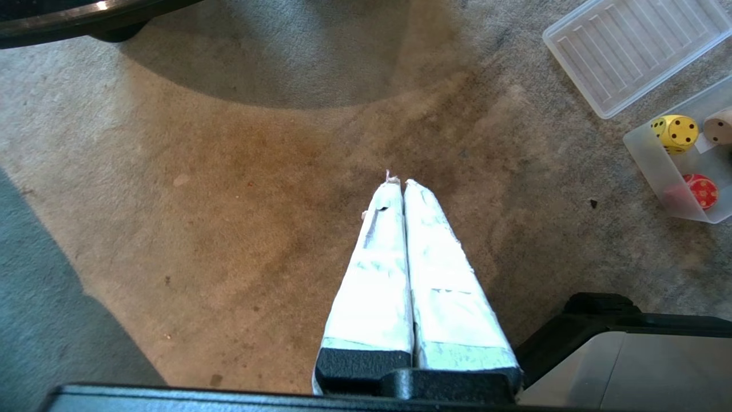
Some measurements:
Prompt: Depth estimate for the point at (616,174), please. (Unit: cm)
Response: 62.8 cm.

Prompt: Depth estimate for the point at (38,344), please. (Unit: cm)
Response: 63.6 cm.

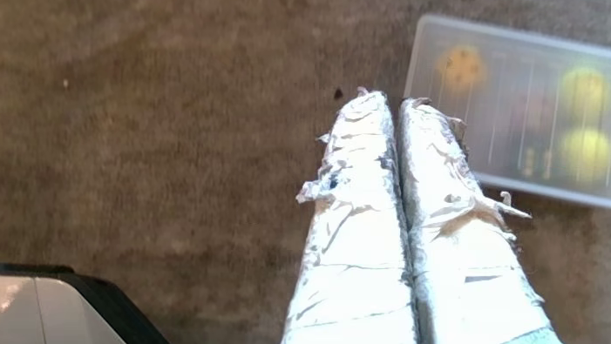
Prompt: Depth estimate for the point at (191,157), please. (Unit: cm)
Response: 71.9 cm.

Prompt: Depth estimate for the point at (575,51), please. (Unit: cm)
Response: 64.3 cm.

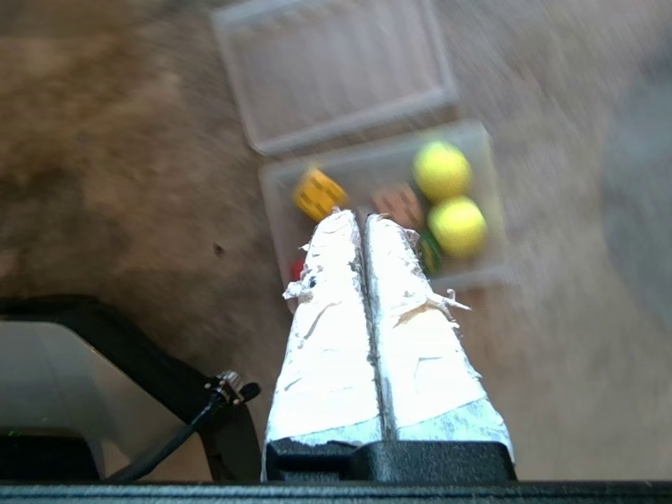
Prompt: Depth estimate for the point at (309,148), please. (Unit: cm)
Response: 59.7 cm.

Prompt: Depth estimate for the point at (248,24), please. (Unit: cm)
Response: 58.2 cm.

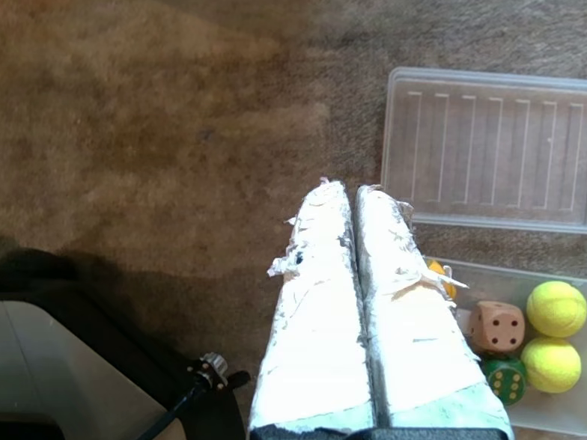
Prompt: Depth estimate for the point at (496,187), please. (Unit: cm)
Response: 59.1 cm.

Prompt: Depth estimate for the point at (153,15), please. (Unit: cm)
Response: 60.2 cm.

